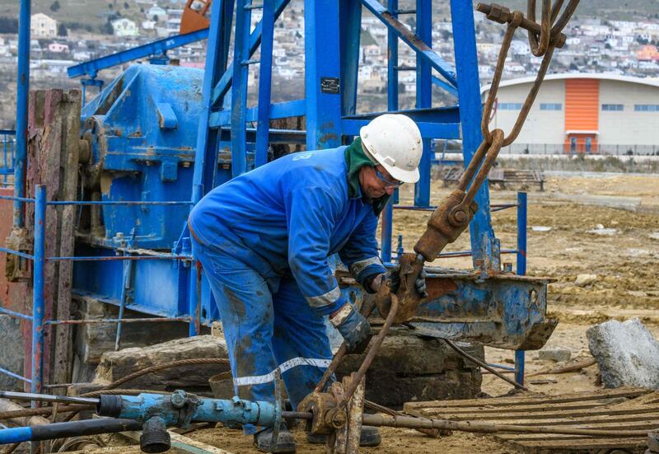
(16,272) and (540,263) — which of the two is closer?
(16,272)

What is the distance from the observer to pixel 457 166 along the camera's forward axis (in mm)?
39281

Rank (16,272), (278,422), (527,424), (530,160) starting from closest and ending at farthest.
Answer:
(278,422) < (527,424) < (16,272) < (530,160)

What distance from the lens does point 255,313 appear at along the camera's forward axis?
543 cm

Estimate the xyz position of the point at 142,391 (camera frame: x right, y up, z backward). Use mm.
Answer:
(-1104, -974, -6070)

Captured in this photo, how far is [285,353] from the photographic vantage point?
5.81 meters

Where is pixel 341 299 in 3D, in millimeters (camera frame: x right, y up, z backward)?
(60, -362, -5129)

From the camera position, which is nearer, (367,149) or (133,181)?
(367,149)

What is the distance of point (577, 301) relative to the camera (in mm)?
13969

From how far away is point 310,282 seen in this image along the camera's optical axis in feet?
16.5

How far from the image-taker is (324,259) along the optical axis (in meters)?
5.04

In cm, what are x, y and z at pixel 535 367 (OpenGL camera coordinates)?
(204, -139, -1020)

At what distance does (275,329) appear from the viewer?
19.2 feet

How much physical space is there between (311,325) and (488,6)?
202 centimetres

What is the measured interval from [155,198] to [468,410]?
4.75m

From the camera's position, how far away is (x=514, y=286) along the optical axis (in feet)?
23.7

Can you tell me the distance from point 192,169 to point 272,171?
189 inches

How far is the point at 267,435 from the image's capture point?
5.45 meters

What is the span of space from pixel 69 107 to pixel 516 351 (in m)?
4.53

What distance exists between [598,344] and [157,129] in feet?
14.9

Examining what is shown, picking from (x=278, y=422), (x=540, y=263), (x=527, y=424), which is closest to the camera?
(x=278, y=422)

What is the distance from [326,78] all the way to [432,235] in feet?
8.87

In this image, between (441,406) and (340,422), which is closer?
(340,422)
